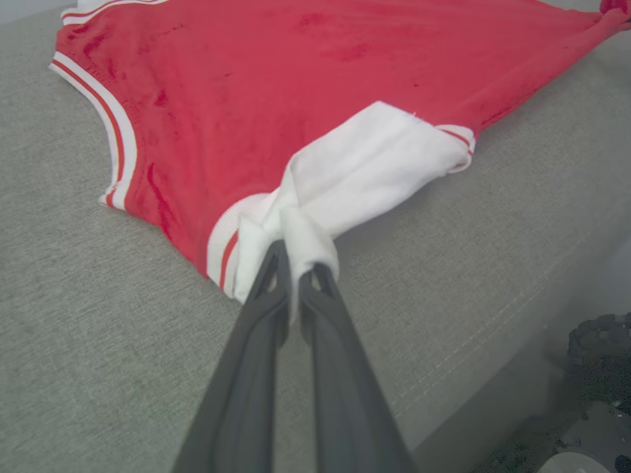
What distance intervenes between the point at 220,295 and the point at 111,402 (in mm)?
64

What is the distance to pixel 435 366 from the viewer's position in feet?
0.541

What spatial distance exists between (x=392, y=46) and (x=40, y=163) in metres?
0.271

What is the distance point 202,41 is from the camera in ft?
0.834

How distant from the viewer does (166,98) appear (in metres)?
0.214

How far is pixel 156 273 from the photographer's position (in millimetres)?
161

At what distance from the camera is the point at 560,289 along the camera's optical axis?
0.675 ft

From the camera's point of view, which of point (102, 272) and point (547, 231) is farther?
point (547, 231)

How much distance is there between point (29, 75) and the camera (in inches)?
9.04

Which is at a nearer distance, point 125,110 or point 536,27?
point 125,110

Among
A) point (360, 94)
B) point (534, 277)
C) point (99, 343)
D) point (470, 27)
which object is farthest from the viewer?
point (470, 27)

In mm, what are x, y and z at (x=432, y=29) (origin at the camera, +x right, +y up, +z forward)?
(106, 187, 283)

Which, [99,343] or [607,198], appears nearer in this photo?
[99,343]

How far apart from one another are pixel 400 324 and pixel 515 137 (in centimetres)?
17.3

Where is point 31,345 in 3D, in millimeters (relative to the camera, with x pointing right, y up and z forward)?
(-130, -50, 140)

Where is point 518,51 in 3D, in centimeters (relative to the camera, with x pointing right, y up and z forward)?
(17.7, 16.2, 27.4)

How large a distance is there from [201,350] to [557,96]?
0.328m

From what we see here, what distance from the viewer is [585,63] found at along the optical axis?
29.1 centimetres

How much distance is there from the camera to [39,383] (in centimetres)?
13.5

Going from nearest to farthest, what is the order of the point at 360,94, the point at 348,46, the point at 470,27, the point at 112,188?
the point at 112,188 → the point at 360,94 → the point at 348,46 → the point at 470,27

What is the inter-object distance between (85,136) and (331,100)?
0.165m

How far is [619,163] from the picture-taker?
0.248 metres
